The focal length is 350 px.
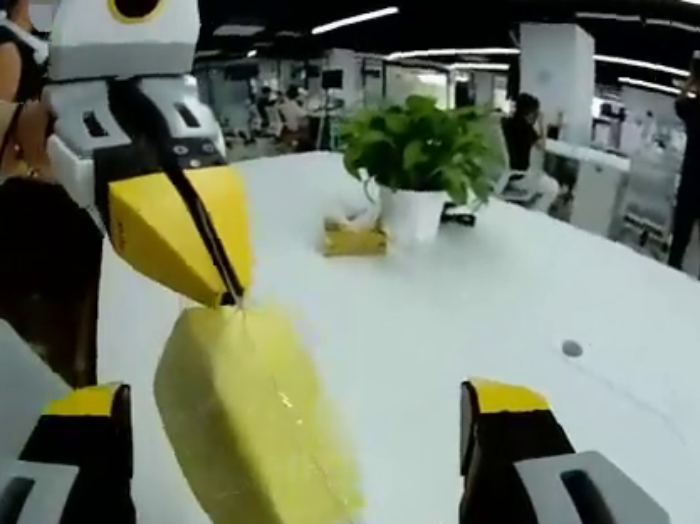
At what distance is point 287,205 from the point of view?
1.04 metres

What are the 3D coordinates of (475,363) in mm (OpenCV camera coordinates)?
(174, 139, 450)

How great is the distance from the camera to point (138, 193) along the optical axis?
0.299ft

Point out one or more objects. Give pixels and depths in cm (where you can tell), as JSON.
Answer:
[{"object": "potted plant", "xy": [415, 163]}, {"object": "yellow silicone block", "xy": [250, 424], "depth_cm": 8.4}]

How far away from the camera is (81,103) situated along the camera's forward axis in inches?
4.21

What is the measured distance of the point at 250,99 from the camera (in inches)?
207.59

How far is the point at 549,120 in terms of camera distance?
4.28 metres

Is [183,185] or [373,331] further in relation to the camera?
[373,331]

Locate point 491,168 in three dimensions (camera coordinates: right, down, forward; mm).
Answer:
(316, -196, 720)

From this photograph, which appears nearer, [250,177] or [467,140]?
[467,140]

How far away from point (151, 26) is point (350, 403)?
1.300 ft

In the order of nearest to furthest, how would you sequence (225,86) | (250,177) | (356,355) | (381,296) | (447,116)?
1. (356,355)
2. (381,296)
3. (447,116)
4. (250,177)
5. (225,86)

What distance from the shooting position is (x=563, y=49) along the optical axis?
12.377 feet

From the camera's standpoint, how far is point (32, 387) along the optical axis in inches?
9.23

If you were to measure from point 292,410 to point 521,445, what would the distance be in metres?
0.06

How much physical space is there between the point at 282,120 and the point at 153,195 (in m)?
5.84

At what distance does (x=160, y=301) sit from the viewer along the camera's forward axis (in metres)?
0.55

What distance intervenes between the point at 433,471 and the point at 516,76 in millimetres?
5702
